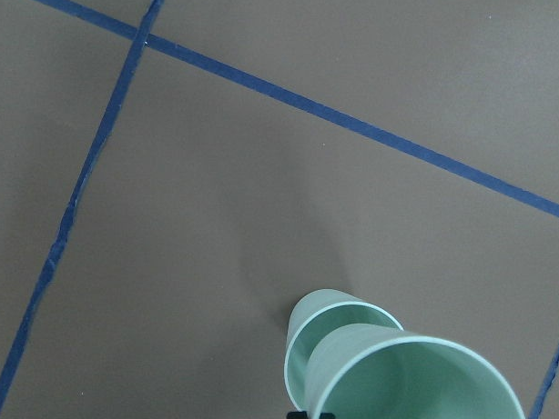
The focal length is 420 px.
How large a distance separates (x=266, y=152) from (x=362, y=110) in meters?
0.081

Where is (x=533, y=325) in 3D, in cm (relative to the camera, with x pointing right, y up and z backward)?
(20.5, -9.4, -33.8)

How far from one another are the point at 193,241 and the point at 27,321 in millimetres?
135

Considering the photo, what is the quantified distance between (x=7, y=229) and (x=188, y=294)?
141 millimetres

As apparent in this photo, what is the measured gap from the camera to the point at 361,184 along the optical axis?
32.5 cm

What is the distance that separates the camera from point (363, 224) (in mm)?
327

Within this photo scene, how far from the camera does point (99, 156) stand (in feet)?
1.025

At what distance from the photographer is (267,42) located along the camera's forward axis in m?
0.317

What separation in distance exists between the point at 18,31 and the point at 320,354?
0.306m

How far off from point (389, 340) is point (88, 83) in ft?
0.886

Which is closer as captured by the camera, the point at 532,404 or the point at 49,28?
the point at 49,28

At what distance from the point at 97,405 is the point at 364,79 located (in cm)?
32.0

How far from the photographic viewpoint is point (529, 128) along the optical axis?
332 mm

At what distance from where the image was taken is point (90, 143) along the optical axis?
312 millimetres

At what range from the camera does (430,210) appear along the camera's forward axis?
330 millimetres

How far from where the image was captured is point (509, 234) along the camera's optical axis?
33.4cm

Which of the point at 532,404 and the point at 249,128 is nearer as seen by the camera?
the point at 249,128

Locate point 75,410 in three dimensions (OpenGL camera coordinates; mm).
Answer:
(-154, -152, -318)

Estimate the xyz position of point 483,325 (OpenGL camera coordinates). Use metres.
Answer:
(0.163, -0.093, -0.335)

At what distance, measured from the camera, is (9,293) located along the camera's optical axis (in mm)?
312

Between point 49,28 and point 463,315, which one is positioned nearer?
point 49,28
